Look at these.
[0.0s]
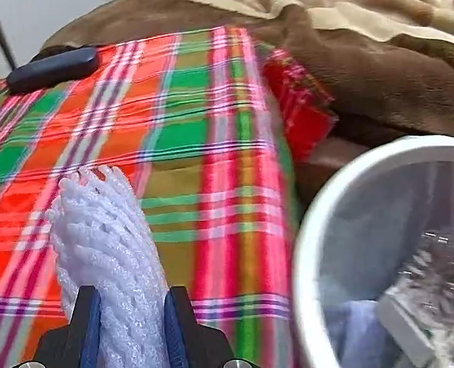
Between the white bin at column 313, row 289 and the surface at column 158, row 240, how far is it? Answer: They're about 104 mm apart.
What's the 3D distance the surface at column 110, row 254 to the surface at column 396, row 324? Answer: The distance is about 190 mm.
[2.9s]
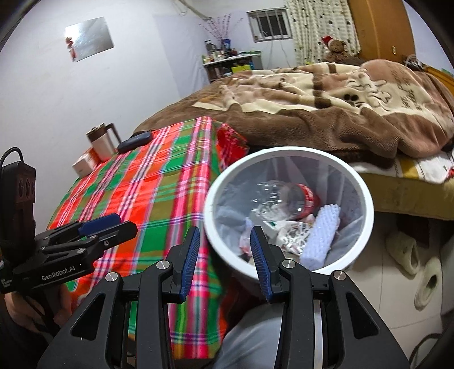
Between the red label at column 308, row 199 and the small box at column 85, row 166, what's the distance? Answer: approx 703 mm
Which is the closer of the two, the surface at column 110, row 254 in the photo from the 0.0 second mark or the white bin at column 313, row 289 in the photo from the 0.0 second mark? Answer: The surface at column 110, row 254 in the photo from the 0.0 second mark is in front.
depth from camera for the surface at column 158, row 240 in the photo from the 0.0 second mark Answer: It's about 236 mm away.
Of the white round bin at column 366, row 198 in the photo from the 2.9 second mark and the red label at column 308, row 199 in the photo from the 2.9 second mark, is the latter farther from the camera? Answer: yep
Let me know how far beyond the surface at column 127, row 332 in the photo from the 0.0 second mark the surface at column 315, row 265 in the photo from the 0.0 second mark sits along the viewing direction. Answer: Estimated 94 mm.
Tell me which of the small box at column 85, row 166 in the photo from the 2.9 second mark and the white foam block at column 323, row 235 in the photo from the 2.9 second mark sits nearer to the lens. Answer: Should be the white foam block.
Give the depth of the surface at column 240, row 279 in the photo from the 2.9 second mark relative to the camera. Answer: Somewhere near 188 mm.
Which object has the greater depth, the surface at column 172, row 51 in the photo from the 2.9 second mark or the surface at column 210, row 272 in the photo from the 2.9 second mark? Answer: Looks like the surface at column 172, row 51 in the photo from the 2.9 second mark.
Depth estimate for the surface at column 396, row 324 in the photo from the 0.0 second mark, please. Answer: It's roughly 215 mm from the lens.
